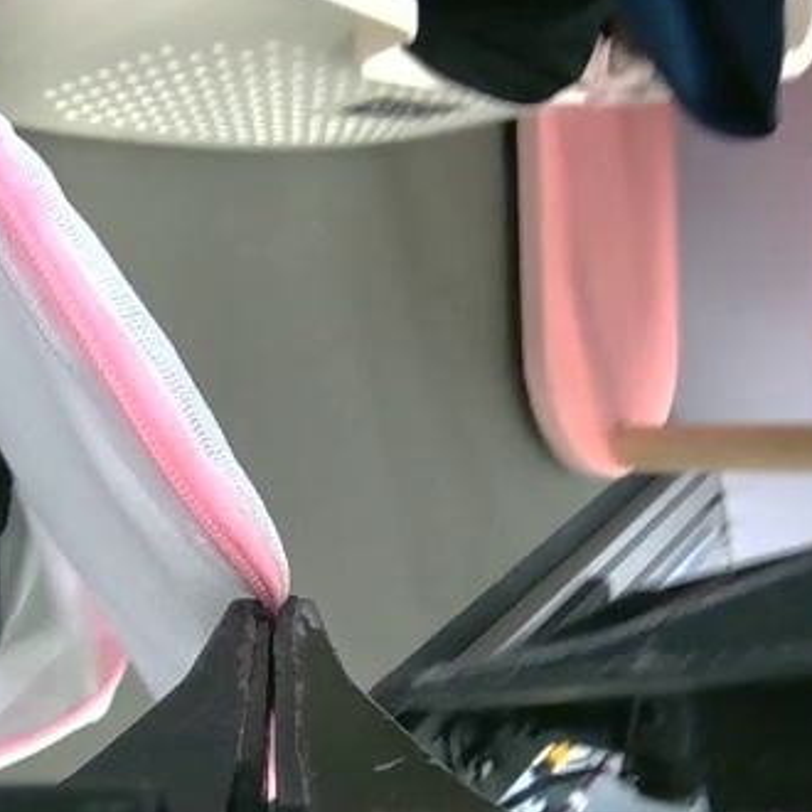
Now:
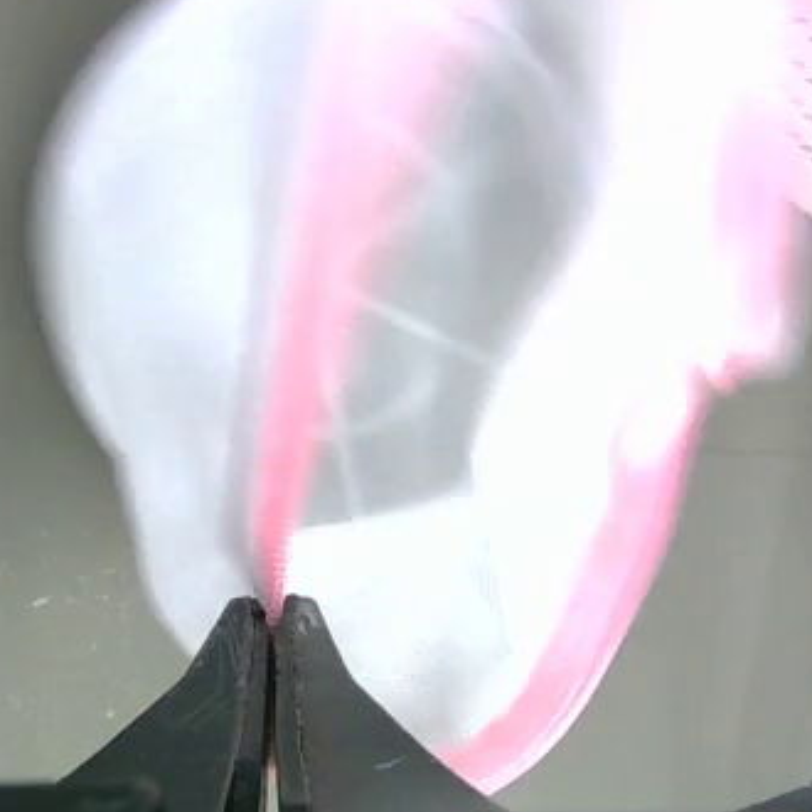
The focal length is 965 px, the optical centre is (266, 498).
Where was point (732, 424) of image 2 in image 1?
[275, 340]
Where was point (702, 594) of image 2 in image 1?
[312, 484]
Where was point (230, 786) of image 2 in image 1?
on the gripper
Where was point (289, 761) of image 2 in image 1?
on the gripper
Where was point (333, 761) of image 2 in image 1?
on the gripper
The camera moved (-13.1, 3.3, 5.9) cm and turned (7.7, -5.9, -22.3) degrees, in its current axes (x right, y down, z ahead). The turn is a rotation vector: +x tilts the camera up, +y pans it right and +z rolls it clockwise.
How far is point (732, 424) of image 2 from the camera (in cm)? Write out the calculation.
Match in image 1: (275, 340)
Lens distortion: small
Without the rotation = (275, 340) rotated by (-7.7, 5.9, 22.3) degrees = (406, 501)
Disparity in x = 406 - 732 = -326 px
Pixels from centre = 406 - 266 = 140 px
Depth = (focal length * move right - pixels from centre * move ahead) / disparity = (965 * (-13.1) - 140 * 5.9) / (-326) = (-12641.5 - 826) / (-326) = -13467.5 / (-326) = 41.3 cm
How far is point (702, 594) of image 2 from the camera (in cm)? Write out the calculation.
Match in image 1: (312, 484)
Lens distortion: small
Without the rotation = (312, 484) rotated by (-7.7, 5.9, 22.3) degrees = (388, 650)
Disparity in x = 388 - 702 = -314 px
Pixels from centre = 388 - 266 = 122 px
Depth = (focal length * move right - pixels from centre * move ahead) / disparity = (965 * (-13.1) - 122 * 5.9) / (-314) = (-12641.5 - 719.8) / (-314) = -13361.3 / (-314) = 42.6 cm
